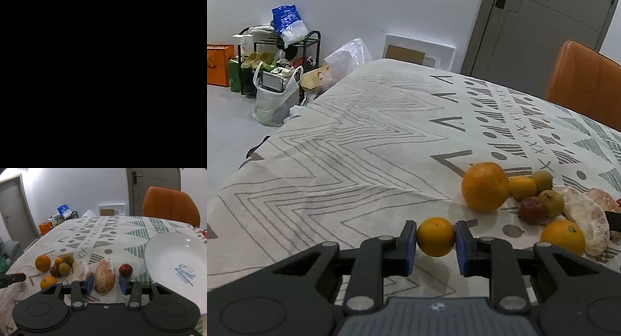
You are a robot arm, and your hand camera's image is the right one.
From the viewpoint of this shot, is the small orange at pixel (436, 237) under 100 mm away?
nope
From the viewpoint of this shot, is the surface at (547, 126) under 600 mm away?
yep
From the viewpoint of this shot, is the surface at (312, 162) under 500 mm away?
yep
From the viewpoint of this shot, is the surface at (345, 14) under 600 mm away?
nope
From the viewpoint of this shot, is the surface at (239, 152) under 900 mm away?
nope
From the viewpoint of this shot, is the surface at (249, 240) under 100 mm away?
nope
